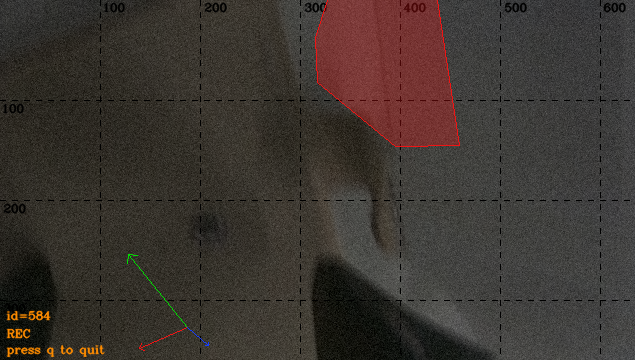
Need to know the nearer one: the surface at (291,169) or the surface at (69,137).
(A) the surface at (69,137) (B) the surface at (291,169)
A
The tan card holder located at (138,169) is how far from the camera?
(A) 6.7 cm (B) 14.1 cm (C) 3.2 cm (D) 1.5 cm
B
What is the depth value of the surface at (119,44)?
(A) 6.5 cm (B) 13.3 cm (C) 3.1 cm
B
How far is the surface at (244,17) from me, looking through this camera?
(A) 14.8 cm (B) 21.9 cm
A
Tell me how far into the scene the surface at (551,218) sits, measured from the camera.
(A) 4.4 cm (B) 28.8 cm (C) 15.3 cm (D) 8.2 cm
C
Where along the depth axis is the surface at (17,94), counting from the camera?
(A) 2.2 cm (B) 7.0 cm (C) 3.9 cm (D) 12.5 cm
D
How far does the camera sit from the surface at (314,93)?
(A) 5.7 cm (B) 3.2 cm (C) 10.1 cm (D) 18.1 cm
D
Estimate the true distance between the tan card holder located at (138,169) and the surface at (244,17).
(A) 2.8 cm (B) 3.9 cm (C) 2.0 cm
B
